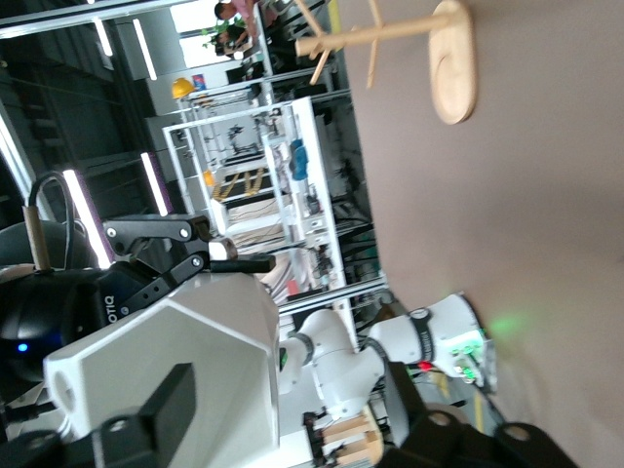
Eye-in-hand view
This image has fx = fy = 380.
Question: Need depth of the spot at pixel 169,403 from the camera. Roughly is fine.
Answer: 12 centimetres

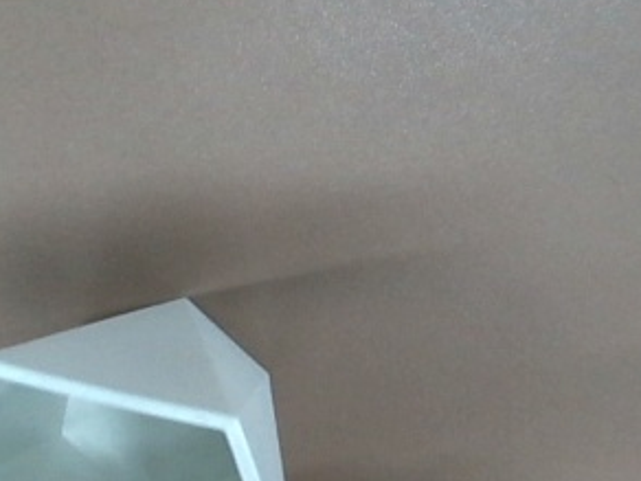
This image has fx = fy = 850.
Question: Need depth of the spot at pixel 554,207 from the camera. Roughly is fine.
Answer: 24 centimetres

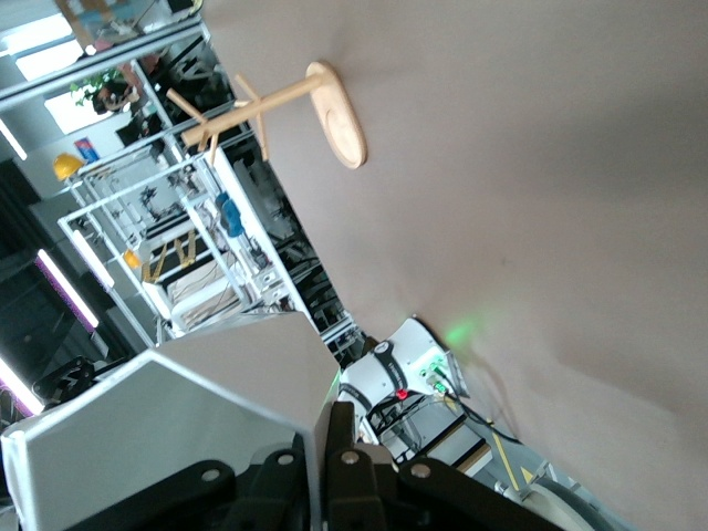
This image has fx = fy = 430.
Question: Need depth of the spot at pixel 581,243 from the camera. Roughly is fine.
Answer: 51 centimetres

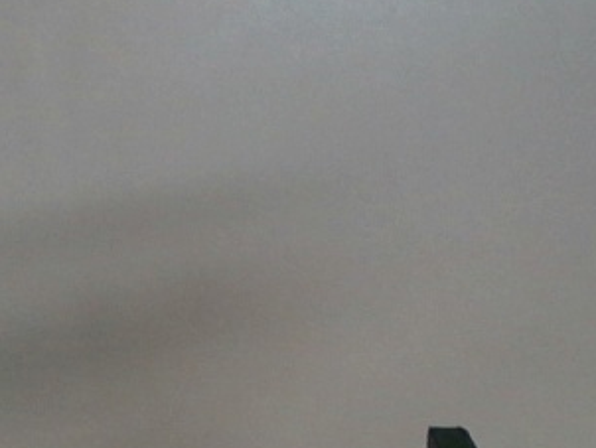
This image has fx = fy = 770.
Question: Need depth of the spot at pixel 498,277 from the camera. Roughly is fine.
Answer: 68 centimetres

